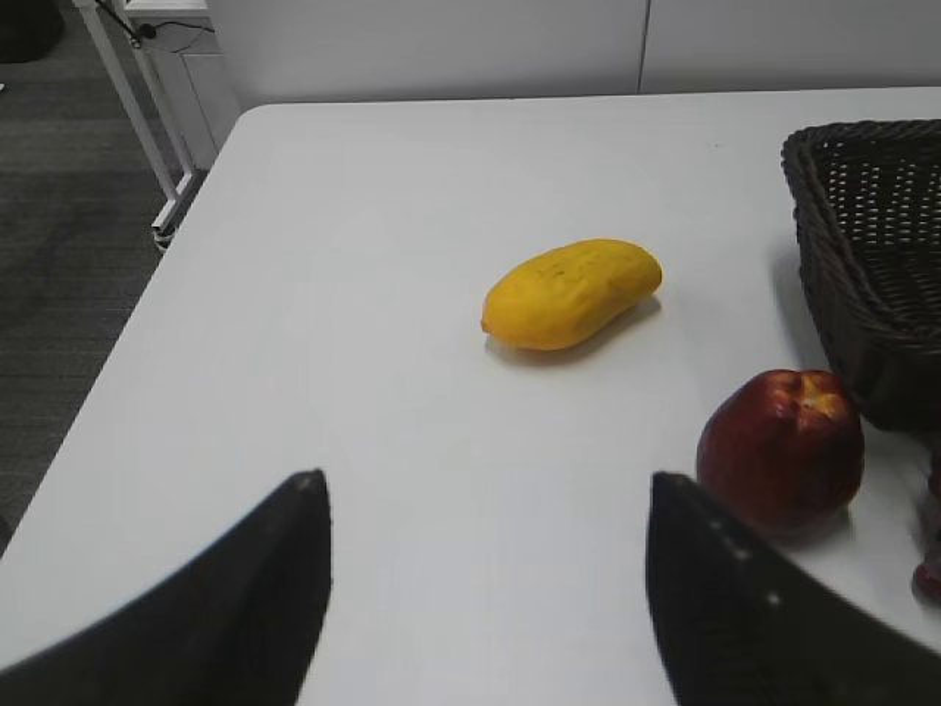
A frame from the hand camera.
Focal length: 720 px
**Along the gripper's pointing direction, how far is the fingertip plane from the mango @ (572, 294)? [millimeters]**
317 millimeters

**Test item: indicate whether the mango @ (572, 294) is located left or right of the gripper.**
right

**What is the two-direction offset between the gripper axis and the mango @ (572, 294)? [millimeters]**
right 55 millimeters, down 60 millimeters

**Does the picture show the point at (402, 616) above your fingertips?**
no

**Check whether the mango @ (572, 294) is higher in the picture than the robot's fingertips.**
yes

